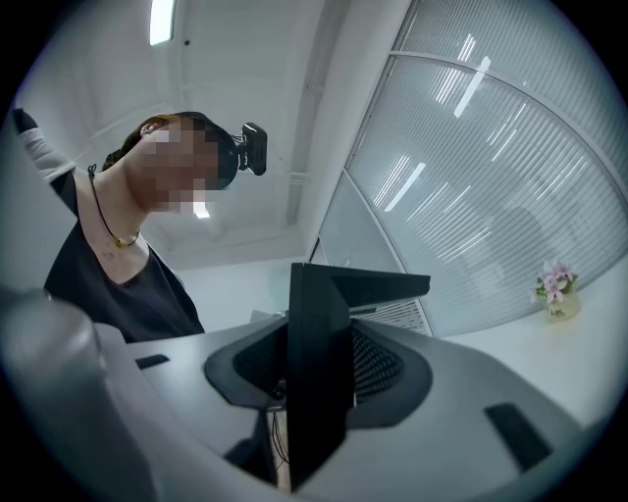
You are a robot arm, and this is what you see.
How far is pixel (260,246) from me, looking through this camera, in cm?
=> I'd say 312.1cm.
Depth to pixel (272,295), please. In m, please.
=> I'd estimate 2.594m.
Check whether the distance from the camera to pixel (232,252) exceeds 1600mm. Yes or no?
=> Yes.
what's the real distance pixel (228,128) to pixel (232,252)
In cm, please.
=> It comes to 231.2cm.
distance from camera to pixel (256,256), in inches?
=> Close to 117.5in.
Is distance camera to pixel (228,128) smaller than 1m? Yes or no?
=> No.
